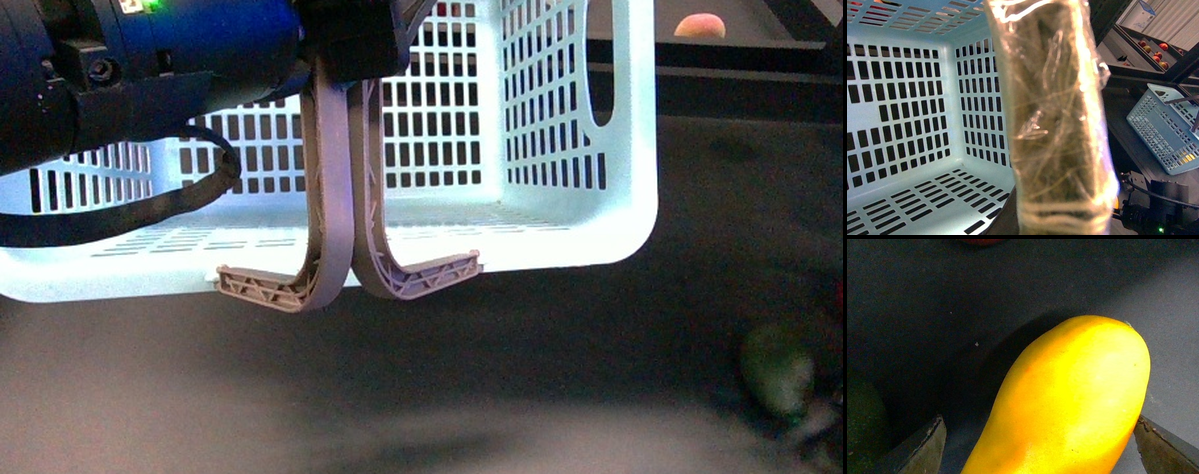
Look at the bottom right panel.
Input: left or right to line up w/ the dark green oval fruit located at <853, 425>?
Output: left
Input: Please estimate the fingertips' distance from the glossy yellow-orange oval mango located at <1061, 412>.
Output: 1.9 cm
